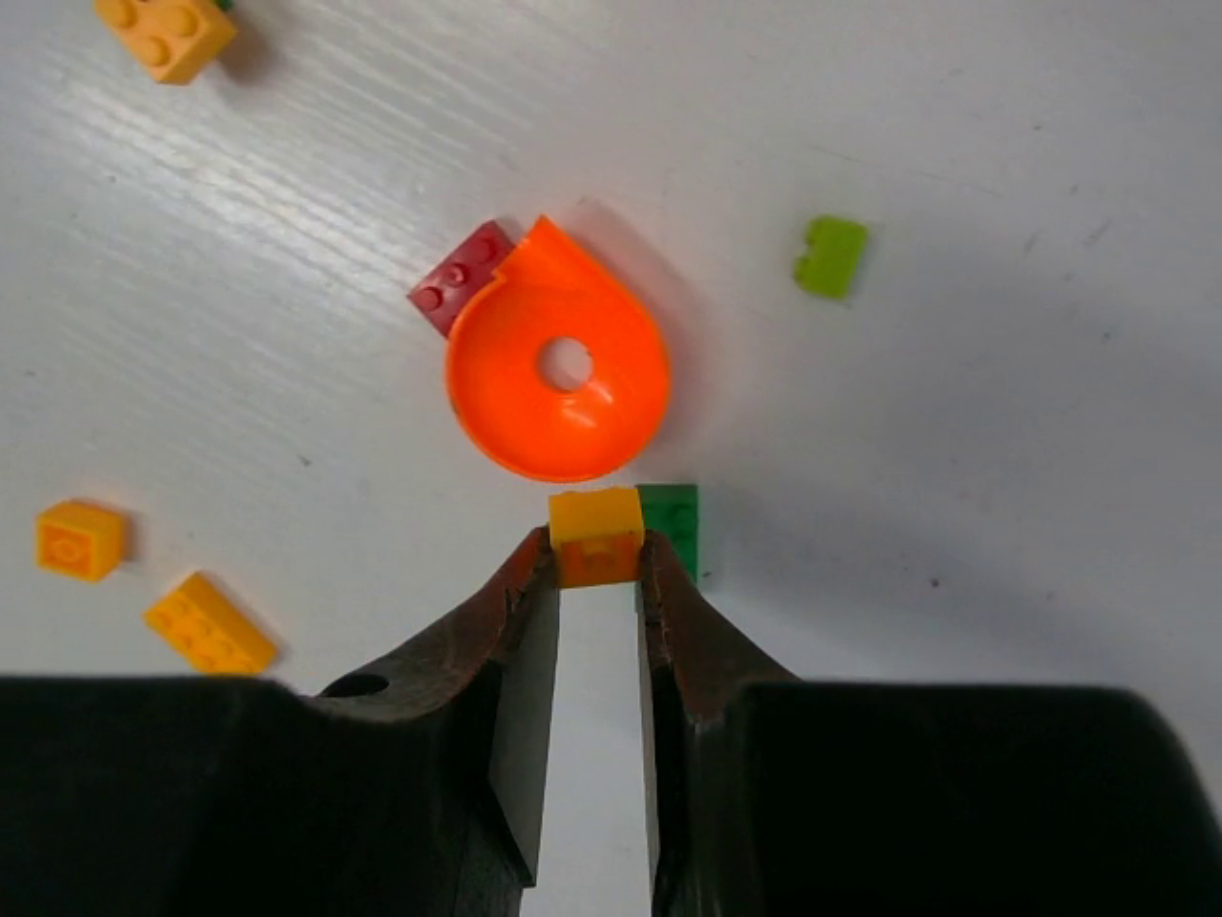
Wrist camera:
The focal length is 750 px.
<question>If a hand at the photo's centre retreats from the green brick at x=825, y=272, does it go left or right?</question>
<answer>left</answer>
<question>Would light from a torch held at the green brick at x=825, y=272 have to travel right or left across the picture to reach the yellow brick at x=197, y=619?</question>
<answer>left</answer>
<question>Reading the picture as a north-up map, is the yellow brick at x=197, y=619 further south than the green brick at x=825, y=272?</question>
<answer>yes</answer>
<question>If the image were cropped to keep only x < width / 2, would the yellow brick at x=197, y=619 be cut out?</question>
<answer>no</answer>
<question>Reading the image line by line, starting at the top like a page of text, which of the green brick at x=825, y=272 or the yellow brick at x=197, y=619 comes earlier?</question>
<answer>the green brick</answer>
